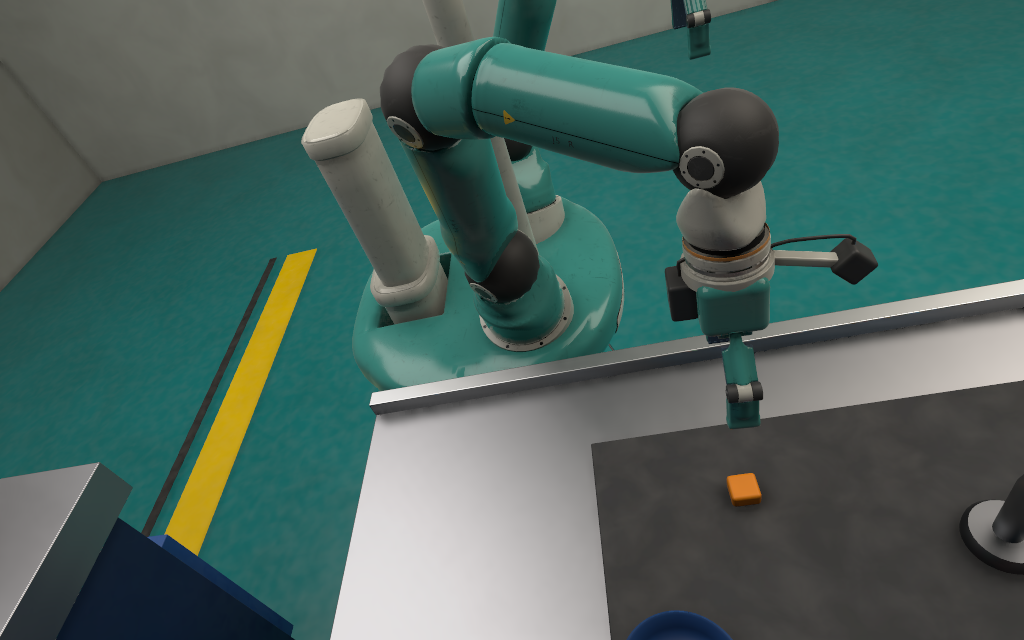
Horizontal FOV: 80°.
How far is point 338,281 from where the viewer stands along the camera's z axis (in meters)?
2.856

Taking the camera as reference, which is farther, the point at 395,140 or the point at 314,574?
the point at 395,140

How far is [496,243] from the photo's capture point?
760mm

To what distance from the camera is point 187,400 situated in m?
2.530

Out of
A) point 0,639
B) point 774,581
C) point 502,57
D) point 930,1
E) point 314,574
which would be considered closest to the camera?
point 502,57

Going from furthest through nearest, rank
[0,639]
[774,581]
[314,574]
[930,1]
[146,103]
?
[146,103], [930,1], [314,574], [0,639], [774,581]

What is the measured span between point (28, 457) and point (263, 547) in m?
1.396

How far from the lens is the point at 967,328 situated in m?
0.734

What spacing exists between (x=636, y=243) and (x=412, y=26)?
7.838 feet

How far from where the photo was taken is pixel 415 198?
321.7 centimetres

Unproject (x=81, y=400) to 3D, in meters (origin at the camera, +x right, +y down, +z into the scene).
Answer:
(-1.928, 0.361, 2.730)

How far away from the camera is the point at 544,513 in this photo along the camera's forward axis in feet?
2.329

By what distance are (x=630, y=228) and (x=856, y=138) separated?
3.398 feet

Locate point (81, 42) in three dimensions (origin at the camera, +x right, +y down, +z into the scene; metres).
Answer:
(-2.802, -1.806, 3.966)

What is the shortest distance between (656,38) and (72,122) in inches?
161.33

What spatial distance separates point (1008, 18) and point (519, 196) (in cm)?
328.3

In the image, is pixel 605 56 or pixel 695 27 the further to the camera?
pixel 605 56

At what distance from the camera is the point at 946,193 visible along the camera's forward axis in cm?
221.1

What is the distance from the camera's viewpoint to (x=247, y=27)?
389.4 centimetres

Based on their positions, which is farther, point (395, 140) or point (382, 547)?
point (395, 140)

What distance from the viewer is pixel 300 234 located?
10.737 feet

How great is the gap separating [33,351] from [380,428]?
10.581ft

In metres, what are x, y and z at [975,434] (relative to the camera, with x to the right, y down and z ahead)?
(0.484, 0.120, 0.637)
